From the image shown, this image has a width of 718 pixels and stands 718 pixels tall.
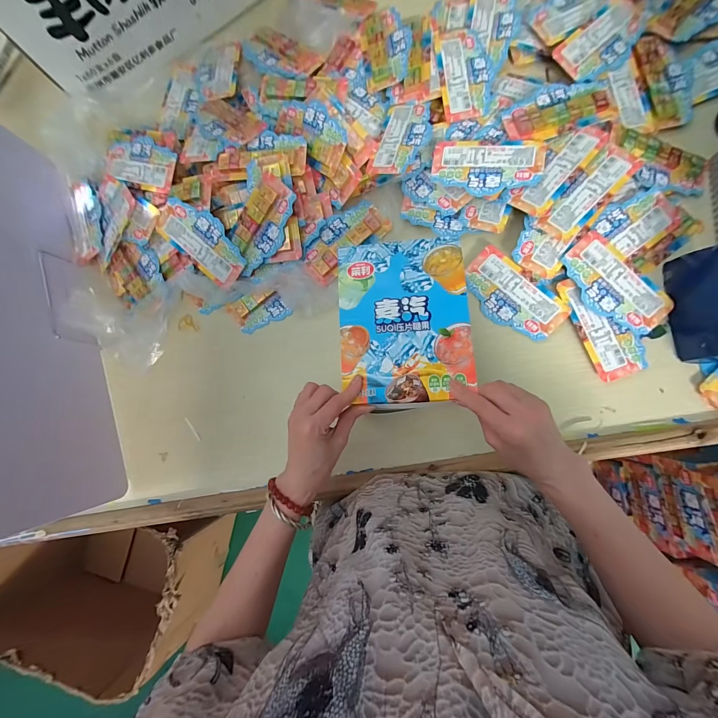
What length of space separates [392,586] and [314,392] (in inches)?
7.51

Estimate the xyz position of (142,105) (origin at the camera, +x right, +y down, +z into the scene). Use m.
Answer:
(-0.386, -0.451, 0.564)

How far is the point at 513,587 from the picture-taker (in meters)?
0.228

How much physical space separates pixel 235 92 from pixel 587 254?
58.8 centimetres

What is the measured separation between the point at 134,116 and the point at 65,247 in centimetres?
26.8

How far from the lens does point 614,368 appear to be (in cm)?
41.8

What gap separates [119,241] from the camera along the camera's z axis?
0.507m

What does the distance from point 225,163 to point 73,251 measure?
0.958 feet

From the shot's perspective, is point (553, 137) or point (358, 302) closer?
point (358, 302)

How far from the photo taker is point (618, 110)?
1.453 ft

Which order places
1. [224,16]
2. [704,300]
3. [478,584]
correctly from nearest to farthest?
[478,584] → [704,300] → [224,16]

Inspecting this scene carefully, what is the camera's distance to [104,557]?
3.519ft

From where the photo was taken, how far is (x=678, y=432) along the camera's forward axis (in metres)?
0.401

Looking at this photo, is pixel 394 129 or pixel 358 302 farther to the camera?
pixel 394 129

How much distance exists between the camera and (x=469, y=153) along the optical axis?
0.444 meters

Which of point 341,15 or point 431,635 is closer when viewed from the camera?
point 431,635

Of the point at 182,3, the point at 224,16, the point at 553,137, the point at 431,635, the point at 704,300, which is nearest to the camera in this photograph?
the point at 431,635

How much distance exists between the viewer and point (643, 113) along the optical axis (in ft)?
1.449

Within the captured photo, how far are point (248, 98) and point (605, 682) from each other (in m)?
0.775

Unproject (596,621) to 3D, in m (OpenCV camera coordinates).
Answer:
(0.158, 0.174, 0.210)

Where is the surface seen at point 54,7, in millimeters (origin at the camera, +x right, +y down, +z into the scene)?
(-401, -464, 418)

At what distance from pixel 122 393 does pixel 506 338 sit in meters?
0.581

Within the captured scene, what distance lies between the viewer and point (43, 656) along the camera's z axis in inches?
37.44
